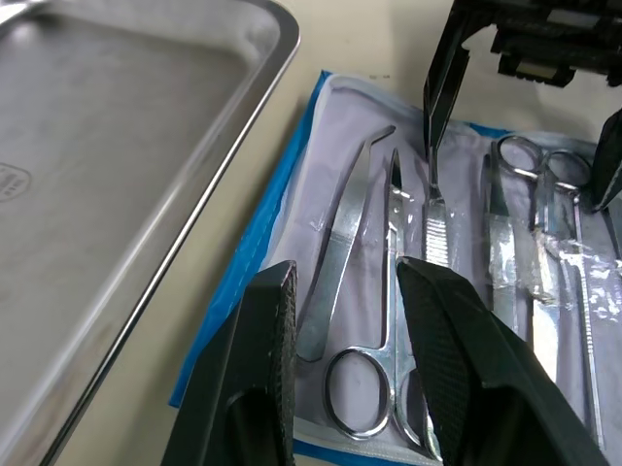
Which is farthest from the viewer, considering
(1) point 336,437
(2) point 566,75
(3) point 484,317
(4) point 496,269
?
(2) point 566,75

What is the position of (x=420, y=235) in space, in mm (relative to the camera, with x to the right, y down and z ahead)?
(45, 1, 158)

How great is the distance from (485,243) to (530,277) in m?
0.021

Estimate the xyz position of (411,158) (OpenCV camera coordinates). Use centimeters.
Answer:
(4.8, -3.5, 18.2)

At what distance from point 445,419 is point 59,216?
0.167 m

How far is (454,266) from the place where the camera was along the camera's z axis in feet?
0.490

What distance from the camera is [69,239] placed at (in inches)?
6.13

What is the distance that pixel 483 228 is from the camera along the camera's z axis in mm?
162

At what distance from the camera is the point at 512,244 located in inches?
6.19

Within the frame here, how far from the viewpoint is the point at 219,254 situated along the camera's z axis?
150mm

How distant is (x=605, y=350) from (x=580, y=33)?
0.450 ft

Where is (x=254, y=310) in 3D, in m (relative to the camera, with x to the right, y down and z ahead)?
(-0.011, 0.015, 0.072)

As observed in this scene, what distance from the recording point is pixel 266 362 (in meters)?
0.061

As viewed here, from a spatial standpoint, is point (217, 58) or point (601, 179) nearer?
point (601, 179)

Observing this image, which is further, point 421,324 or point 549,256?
point 549,256

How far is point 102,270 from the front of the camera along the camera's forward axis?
5.81 inches

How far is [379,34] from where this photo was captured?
0.807 ft

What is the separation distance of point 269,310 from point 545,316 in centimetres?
11.7

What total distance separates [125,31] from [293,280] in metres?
0.237

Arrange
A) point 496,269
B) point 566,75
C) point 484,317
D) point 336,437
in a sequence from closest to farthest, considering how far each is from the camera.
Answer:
point 484,317
point 336,437
point 496,269
point 566,75

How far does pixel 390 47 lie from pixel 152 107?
0.148m

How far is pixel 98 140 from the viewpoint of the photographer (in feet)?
0.623
